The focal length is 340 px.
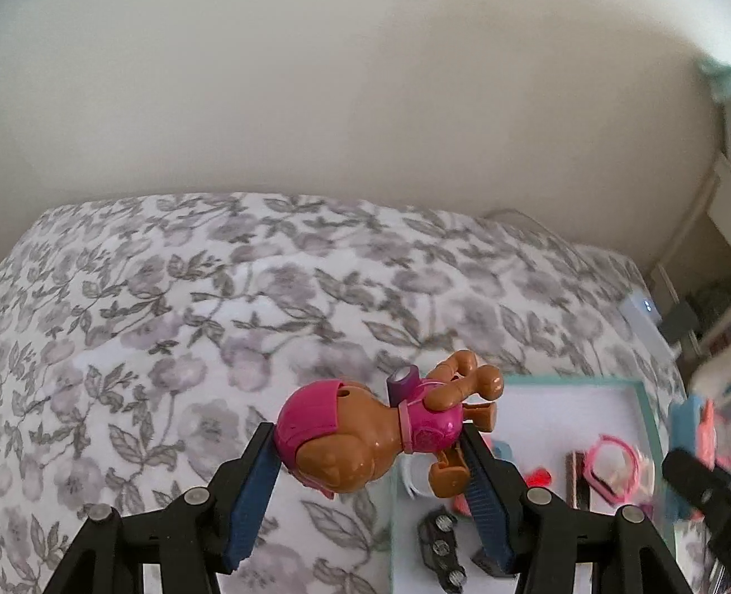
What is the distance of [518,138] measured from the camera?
0.44 metres

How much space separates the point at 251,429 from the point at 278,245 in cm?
24.9

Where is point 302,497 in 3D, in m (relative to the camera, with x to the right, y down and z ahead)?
(-0.052, 0.161, 0.242)

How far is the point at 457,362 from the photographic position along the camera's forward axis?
0.14 m

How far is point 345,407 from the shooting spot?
3.91 inches

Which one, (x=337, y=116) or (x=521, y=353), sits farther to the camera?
(x=337, y=116)

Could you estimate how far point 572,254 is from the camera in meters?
0.48

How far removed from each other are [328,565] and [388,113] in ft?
1.76

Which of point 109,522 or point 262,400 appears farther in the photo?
point 262,400

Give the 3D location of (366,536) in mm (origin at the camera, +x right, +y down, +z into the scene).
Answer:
(1, 187, 224)

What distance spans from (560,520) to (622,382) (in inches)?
13.72

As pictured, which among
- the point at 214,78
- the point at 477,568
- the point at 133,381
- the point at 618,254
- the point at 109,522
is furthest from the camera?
the point at 618,254

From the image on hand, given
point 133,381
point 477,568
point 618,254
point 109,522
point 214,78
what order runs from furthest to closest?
1. point 618,254
2. point 214,78
3. point 133,381
4. point 477,568
5. point 109,522

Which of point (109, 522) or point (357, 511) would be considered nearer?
point (109, 522)

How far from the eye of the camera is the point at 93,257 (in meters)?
0.43

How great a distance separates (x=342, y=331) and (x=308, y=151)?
313 mm

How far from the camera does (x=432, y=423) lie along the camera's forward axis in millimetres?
100

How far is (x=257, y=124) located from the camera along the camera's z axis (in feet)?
1.56

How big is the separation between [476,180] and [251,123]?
1.185ft

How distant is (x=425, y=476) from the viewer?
0.797 ft

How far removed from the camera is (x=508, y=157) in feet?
1.53

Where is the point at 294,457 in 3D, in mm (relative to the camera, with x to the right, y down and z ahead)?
(-21, 47, 93)

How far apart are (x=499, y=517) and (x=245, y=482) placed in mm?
64
